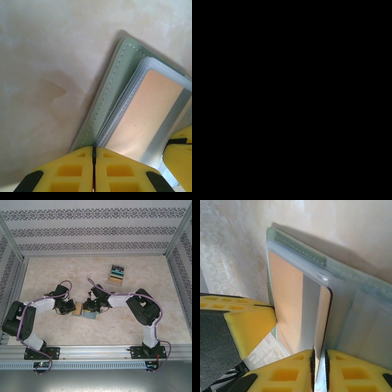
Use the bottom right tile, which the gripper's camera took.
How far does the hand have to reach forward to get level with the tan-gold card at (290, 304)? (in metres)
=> 0.024 metres.
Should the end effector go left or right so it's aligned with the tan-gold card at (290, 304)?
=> Left.
